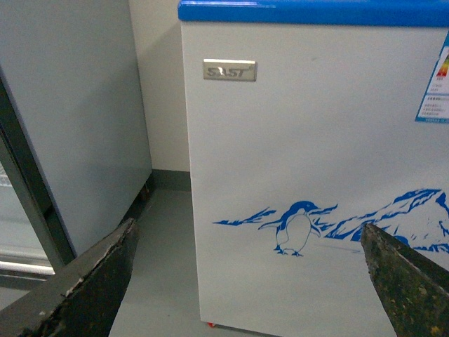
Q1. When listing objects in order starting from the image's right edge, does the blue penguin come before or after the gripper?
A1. Before

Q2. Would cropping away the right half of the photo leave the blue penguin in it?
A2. No

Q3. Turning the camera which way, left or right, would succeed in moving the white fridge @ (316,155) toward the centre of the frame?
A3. Right

